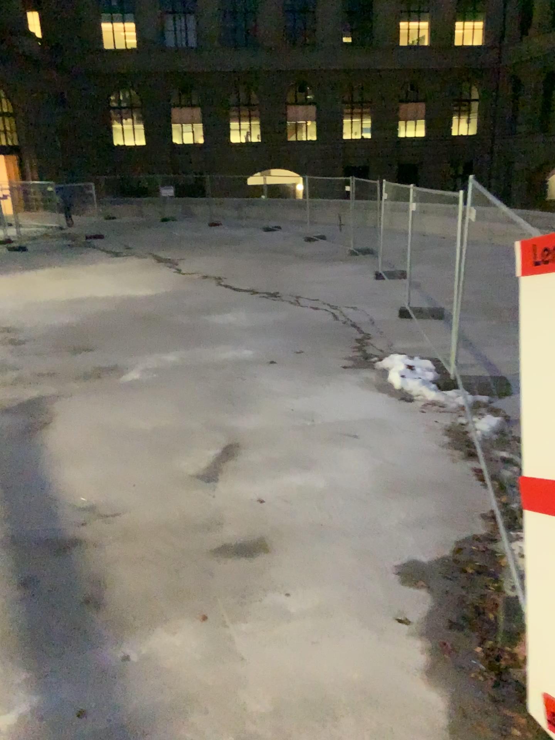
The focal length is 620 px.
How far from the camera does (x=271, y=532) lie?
4.14 m

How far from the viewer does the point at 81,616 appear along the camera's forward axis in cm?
343

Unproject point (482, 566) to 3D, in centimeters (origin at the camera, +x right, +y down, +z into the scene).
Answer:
(126, 125, 375)

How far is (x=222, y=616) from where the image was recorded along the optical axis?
11.2 feet

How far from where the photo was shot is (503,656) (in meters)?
3.06

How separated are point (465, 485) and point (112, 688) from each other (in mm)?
2824

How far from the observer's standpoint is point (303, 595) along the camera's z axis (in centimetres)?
356

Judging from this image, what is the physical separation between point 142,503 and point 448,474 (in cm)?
233

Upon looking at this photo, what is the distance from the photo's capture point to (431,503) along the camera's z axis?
173 inches

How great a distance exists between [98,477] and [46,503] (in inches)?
18.6

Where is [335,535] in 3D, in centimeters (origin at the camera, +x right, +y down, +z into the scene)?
(39, 115, 409)

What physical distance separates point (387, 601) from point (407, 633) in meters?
0.25

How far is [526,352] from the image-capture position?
2.64 m

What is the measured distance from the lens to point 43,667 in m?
3.10

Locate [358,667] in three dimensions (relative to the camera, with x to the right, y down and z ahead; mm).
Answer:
(407, 1516, 3053)

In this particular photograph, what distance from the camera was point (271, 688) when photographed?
2963 mm
